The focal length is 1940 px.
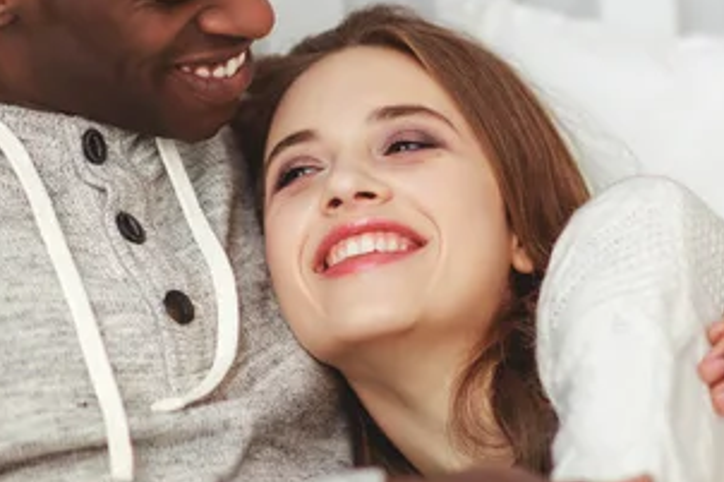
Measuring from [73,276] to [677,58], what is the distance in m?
0.64

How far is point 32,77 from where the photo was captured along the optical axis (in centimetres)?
131

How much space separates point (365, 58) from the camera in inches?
55.6

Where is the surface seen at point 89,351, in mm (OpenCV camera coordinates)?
(-171, 69, 1232)

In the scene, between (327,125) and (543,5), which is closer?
(327,125)

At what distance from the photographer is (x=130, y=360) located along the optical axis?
1256mm

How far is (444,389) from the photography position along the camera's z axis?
4.44 feet

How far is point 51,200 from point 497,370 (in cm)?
33

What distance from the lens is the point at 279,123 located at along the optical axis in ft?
4.62

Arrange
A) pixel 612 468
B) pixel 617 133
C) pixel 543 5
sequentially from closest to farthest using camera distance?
pixel 612 468
pixel 617 133
pixel 543 5

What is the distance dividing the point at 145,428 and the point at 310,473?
16 cm

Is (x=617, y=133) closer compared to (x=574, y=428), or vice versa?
(x=574, y=428)

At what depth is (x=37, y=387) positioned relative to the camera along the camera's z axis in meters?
1.21

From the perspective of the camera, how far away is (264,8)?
128cm

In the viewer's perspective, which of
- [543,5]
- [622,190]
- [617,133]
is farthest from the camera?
[543,5]

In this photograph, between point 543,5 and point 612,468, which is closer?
point 612,468

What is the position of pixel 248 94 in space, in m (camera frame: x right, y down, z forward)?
(-0.09, -0.11, 1.50)

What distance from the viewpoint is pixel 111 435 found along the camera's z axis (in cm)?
121

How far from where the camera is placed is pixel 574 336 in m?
1.13

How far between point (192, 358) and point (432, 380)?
0.57ft

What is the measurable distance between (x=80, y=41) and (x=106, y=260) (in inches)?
5.6

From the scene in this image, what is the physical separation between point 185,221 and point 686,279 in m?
0.38

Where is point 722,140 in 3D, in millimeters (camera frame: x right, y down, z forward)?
(304, -85, 1621)
